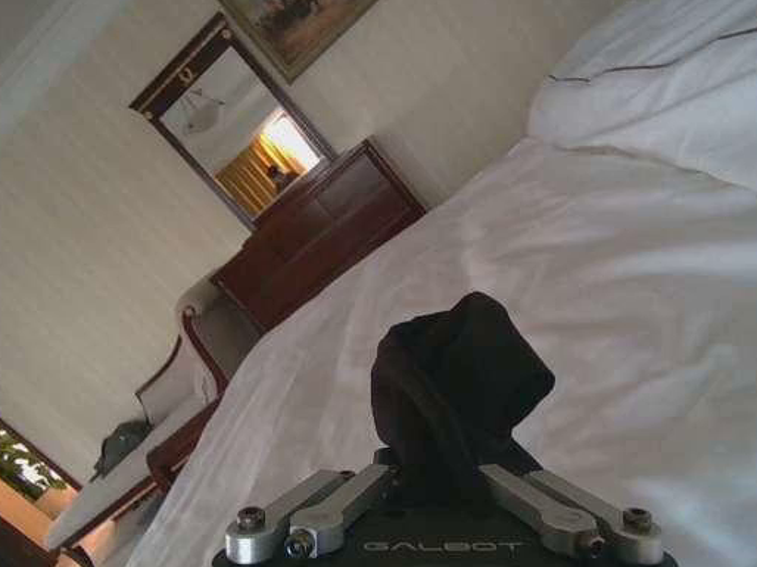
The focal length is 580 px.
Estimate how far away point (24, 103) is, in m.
3.36
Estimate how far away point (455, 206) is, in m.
1.38
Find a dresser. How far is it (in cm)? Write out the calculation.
Location: (351, 203)
Edge pixels: (230, 296), (394, 172)
Span in pixels = √((394 - 230)² + (296 - 172)²) = 206 px
Physical span ≈ 115.2 cm
Distance from the camera = focal length · physical span / span in pixels = 580 · 115.2 / 206 = 324.3 cm
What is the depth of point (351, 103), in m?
3.35
